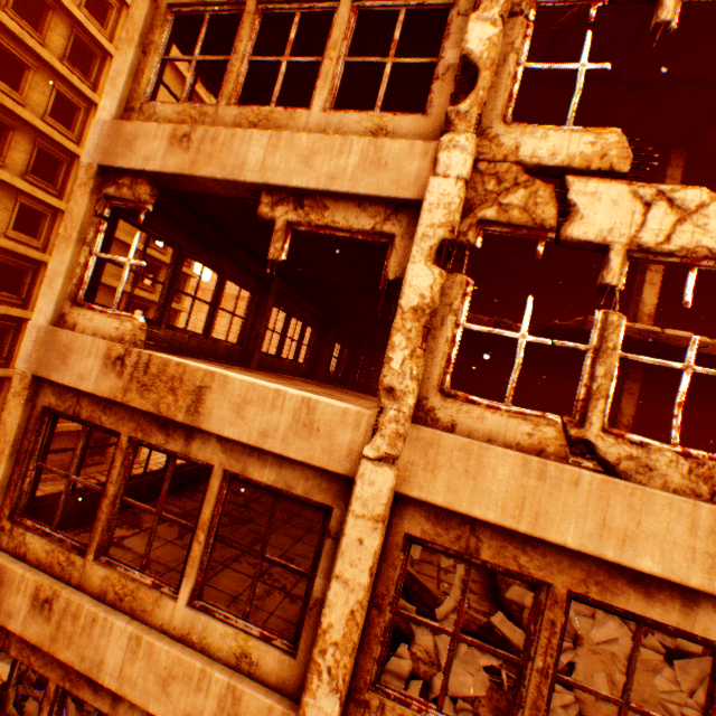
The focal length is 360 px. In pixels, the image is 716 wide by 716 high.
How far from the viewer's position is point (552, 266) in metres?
12.0

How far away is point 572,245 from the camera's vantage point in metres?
3.64

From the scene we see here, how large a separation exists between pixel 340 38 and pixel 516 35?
2.08 meters

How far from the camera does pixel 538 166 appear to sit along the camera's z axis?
12.3 feet

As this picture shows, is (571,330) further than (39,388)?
Yes

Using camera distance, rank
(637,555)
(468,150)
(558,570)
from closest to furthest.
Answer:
(637,555) → (558,570) → (468,150)

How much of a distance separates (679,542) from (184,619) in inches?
194

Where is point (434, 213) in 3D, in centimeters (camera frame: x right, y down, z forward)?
(79, -150, 371)

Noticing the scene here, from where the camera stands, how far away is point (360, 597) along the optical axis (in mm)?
3406

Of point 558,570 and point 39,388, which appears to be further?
point 39,388

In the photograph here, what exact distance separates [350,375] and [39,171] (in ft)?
68.2

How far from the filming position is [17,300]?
59.5 feet

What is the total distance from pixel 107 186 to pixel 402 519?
5.90 meters

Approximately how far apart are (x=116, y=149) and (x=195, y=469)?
6.68m

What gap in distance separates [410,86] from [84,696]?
9931 millimetres

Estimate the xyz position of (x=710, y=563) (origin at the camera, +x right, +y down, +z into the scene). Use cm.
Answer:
(285, 166, 289)

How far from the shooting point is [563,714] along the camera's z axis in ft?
13.1

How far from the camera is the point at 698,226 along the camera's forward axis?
3.34 meters

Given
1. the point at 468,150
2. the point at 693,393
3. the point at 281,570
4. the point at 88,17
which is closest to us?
the point at 468,150

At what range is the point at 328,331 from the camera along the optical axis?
47.5ft

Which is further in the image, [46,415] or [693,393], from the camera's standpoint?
[693,393]

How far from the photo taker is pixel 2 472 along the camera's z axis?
4.72m

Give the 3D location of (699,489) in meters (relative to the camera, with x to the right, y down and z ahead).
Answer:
(2.92, 1.12, 3.06)
